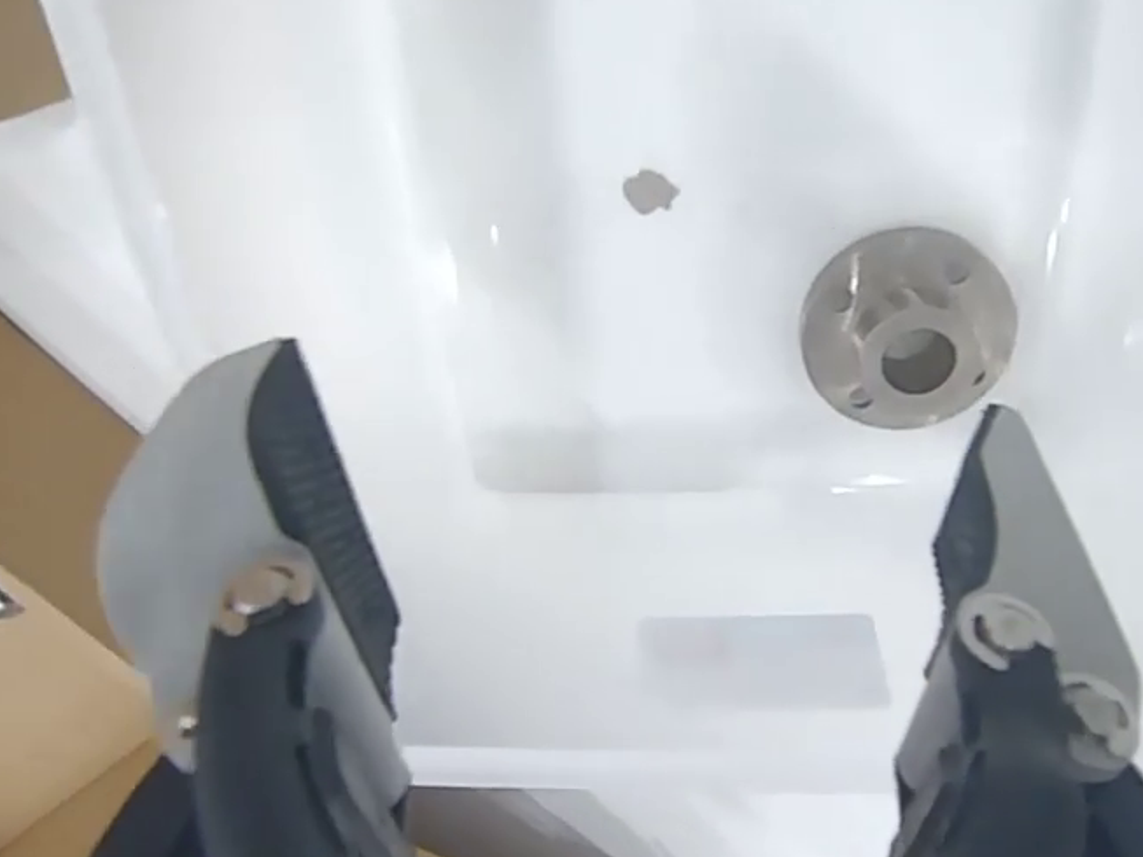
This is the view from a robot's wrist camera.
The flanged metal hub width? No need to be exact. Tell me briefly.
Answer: Approximately 5 cm.
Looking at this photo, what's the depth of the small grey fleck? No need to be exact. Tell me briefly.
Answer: The small grey fleck sits about 21 cm away.
